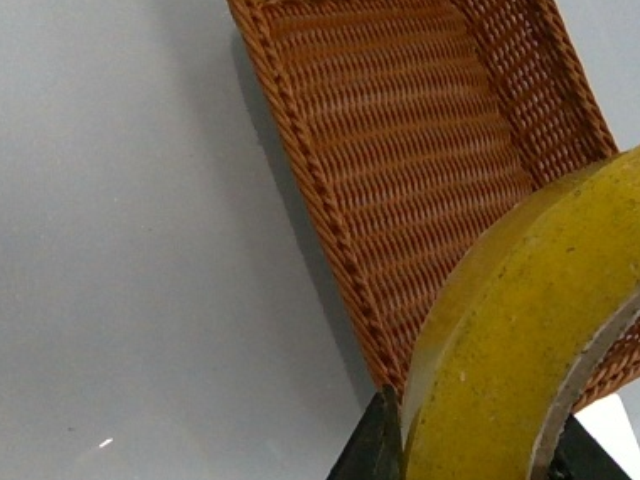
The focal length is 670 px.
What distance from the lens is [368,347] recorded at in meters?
0.332

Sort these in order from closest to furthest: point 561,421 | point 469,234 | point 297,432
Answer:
point 561,421 < point 297,432 < point 469,234

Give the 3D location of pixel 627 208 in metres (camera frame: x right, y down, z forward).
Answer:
(0.038, -0.004, 0.079)

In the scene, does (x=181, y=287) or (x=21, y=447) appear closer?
(x=21, y=447)

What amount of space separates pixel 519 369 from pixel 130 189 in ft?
1.062

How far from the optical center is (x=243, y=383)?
14.06 inches

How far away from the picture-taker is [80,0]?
0.402 metres

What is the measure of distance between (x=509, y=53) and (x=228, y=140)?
0.221 m

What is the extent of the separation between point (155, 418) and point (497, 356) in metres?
0.287

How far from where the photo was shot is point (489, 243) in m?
0.099

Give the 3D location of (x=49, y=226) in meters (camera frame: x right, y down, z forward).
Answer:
(-0.134, -0.006, 0.352)

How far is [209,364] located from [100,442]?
63 mm

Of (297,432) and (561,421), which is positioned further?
(297,432)

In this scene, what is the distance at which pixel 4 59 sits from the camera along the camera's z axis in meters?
0.374

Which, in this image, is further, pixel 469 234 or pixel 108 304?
pixel 469 234

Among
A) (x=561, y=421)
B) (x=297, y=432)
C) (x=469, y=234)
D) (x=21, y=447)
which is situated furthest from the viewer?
(x=469, y=234)

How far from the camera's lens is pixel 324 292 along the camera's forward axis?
38.9 cm

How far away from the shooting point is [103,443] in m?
0.324

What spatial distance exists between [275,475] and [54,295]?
5.56 inches

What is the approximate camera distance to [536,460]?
0.252ft

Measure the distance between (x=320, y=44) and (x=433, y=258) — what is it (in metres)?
0.156

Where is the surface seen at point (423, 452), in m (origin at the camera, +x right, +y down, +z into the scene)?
(0.012, 0.025, 0.078)

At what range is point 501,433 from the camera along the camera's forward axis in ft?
0.254
